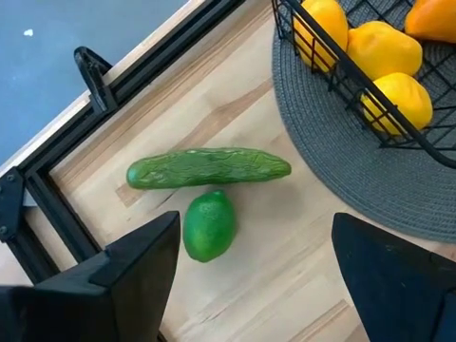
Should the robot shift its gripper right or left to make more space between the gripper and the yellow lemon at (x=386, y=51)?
left
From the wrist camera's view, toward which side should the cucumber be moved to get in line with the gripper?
right
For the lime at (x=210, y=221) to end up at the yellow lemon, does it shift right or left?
right
